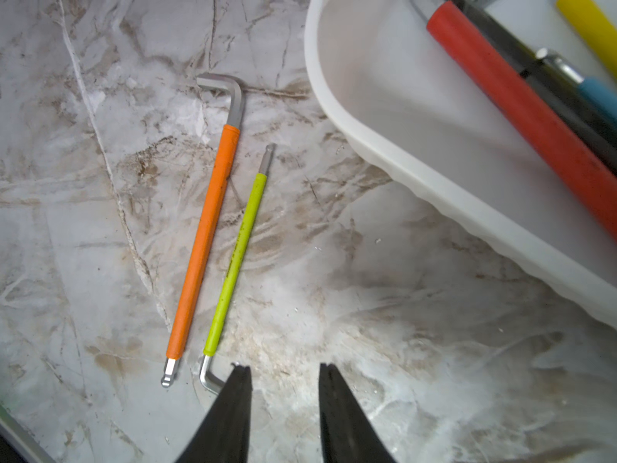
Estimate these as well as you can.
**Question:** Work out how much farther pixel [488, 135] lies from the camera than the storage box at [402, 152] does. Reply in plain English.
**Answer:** 54 millimetres, approximately.

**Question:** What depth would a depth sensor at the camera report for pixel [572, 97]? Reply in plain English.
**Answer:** 139 millimetres or so.

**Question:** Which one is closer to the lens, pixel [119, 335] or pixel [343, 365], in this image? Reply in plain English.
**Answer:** Going with pixel [343, 365].

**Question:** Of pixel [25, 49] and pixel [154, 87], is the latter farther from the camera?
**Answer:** nope

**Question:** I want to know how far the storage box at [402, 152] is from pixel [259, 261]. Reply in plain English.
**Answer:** That's roughly 113 millimetres.

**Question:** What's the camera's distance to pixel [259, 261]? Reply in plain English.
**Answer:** Estimated at 176 millimetres.

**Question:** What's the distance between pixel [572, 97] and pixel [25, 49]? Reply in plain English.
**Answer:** Somewhere around 431 millimetres.

